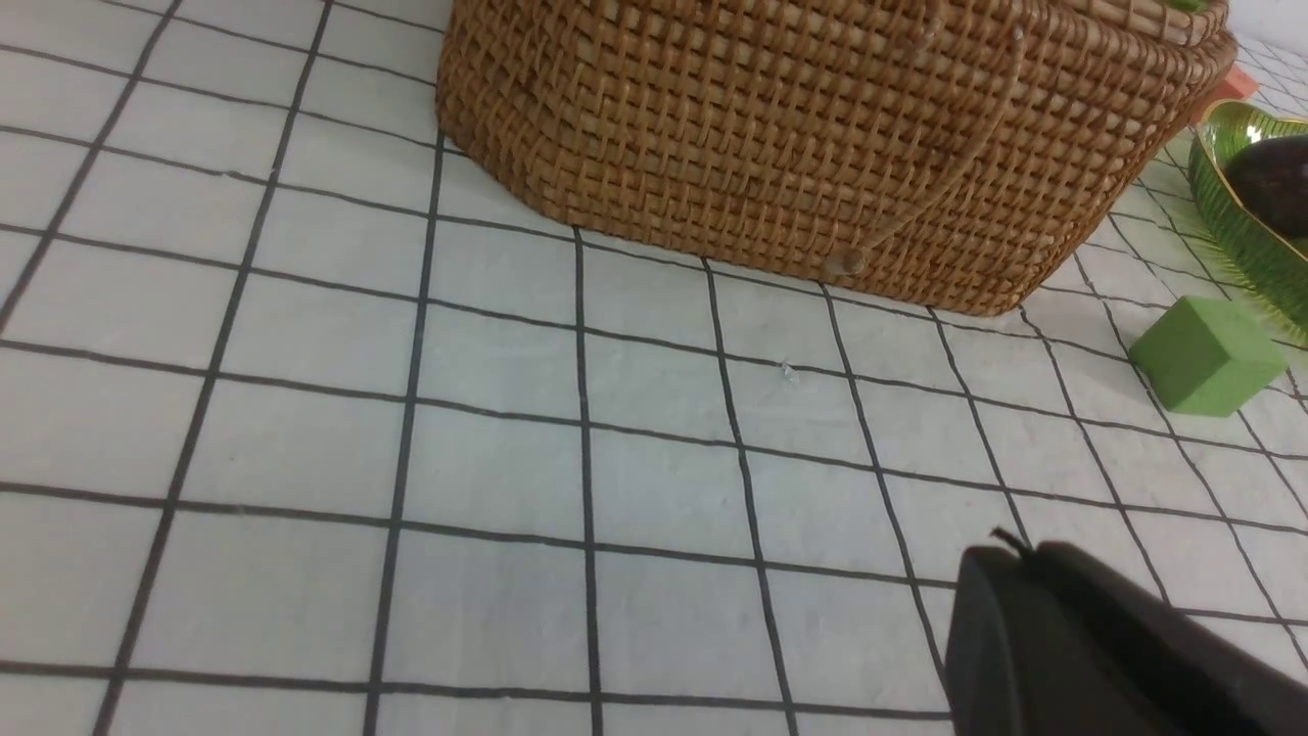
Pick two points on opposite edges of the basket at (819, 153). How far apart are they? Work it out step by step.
Real size ≈ 23.0 cm
Opposite edges: (470, 157), (1149, 157)
Size in pixels = 1149 - 470 = 679 px
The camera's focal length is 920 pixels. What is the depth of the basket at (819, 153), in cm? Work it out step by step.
Depth = focal length · real size / size in pixels = 920 · 23.0 / 679 = 31.2 cm
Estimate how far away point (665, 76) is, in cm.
27.3
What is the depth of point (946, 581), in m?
0.269
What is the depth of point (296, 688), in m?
0.184
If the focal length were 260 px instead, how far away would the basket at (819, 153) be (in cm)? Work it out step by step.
Depth = focal length · real size / size in pixels = 260 · 23.0 / 679 = 8.8 cm
